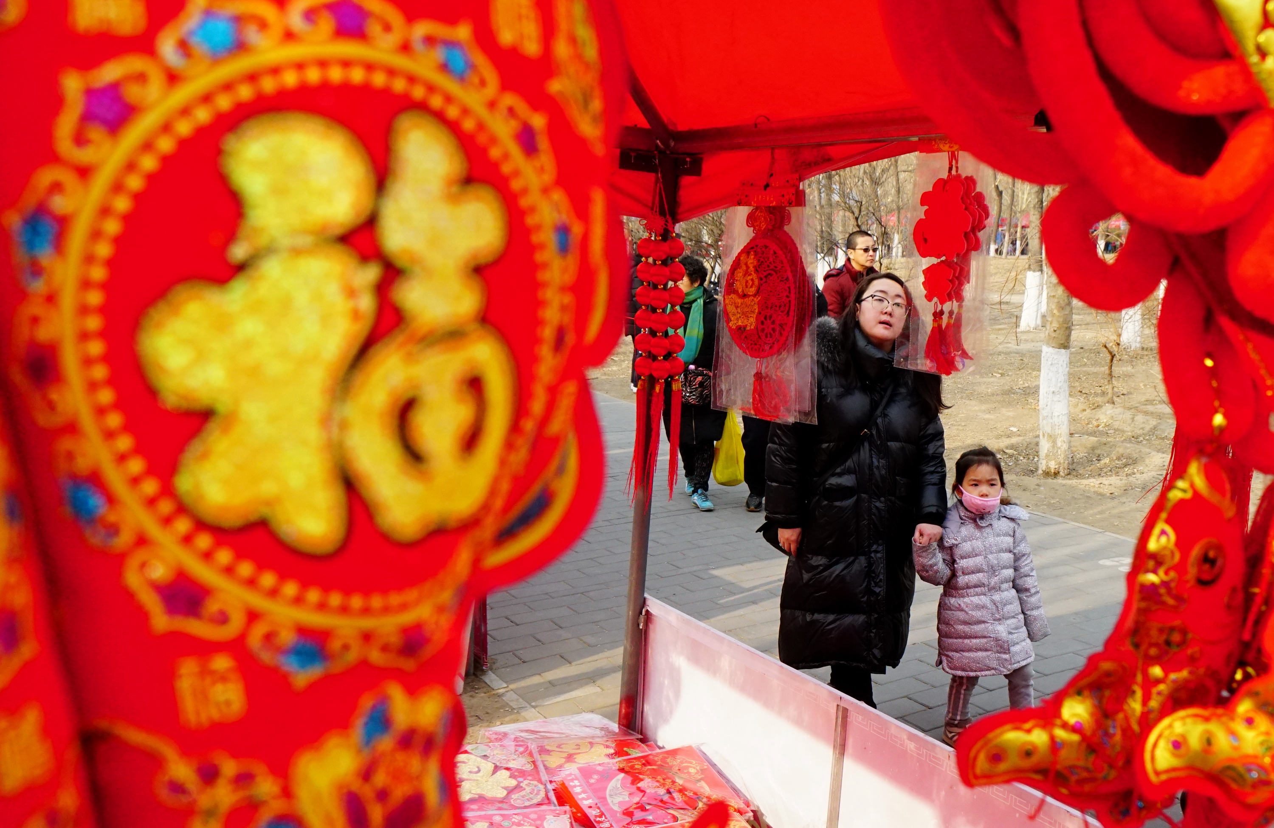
The red beaded hanging ornament at column 656, row 349 vs the point at column 514, row 132: is the first one farther from the camera? Reply YES or NO. YES
The clear plastic sleeve at column 949, row 274 vs the red tassel at column 674, row 436: is the first one farther from the camera? Reply YES or NO. NO
The point at column 106, row 409 vs the point at column 1106, row 60: is the first one farther from the camera? Reply YES or NO. NO
At what distance from the camera does the point at column 842, row 586 appear? A rough figure will do. About 2.4 m.
Measure how far the red tassel at column 674, row 436 and the clear plastic sleeve at column 949, row 274 are from each other. A rough figure will do. About 0.7 m, straight-line.
